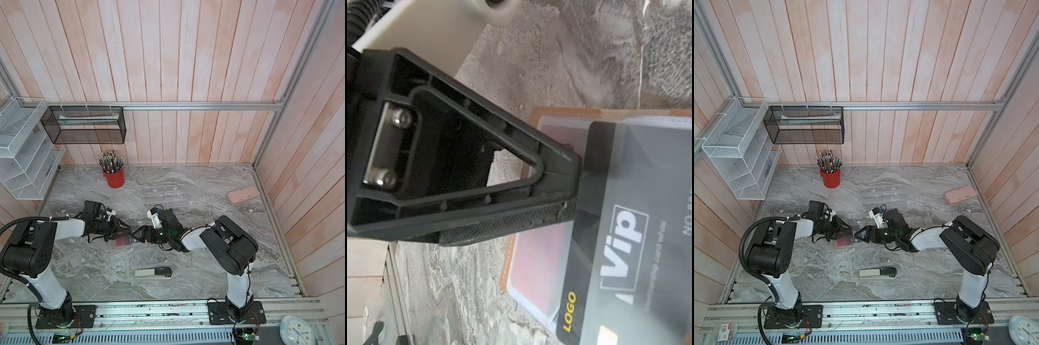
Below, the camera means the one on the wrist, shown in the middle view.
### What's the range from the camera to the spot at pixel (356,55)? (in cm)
13.0 cm

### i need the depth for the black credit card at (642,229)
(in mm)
113 mm

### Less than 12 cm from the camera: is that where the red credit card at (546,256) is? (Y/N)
N

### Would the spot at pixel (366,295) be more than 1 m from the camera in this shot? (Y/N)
N

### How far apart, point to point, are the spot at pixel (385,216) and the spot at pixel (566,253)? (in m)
0.072 m

